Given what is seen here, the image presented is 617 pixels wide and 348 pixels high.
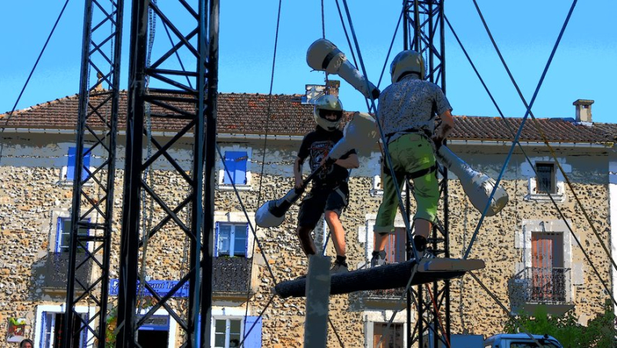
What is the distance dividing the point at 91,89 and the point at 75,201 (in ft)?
6.68

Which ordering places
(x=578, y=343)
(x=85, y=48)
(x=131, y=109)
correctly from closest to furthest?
1. (x=131, y=109)
2. (x=85, y=48)
3. (x=578, y=343)

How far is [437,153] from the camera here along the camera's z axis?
6.50 m

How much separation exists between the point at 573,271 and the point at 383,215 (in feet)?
48.5

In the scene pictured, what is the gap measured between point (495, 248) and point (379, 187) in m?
2.89

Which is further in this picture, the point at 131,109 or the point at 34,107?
the point at 34,107

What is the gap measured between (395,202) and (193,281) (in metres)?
1.58

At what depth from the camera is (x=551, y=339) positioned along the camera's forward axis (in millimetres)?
13070

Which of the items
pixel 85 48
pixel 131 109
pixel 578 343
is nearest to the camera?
pixel 131 109

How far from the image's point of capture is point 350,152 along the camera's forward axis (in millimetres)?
6660

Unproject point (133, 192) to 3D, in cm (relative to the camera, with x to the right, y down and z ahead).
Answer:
(-127, 13, 671)

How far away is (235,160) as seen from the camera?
67.0 ft

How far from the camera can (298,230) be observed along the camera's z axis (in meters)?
6.96

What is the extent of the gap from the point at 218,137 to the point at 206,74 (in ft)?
44.3

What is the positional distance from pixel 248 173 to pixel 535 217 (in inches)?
254

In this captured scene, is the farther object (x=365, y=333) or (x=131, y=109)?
(x=365, y=333)

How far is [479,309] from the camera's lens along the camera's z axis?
66.4 ft

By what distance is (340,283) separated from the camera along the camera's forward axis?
254 inches

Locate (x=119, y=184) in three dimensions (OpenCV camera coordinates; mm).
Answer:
(-4209, 223, 20516)

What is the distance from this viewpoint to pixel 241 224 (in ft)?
66.5

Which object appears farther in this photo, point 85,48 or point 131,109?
point 85,48

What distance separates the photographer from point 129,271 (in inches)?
261

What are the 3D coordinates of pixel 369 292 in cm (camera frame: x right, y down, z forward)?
(129, 252, 1973)
